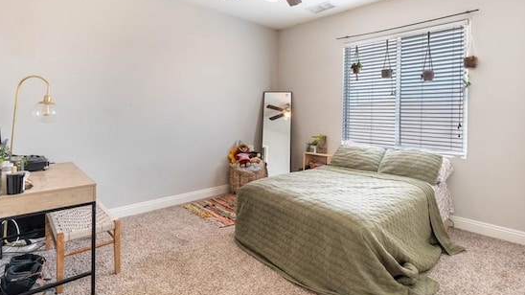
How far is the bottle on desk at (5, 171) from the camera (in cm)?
176.1
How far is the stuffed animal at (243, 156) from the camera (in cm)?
420.7
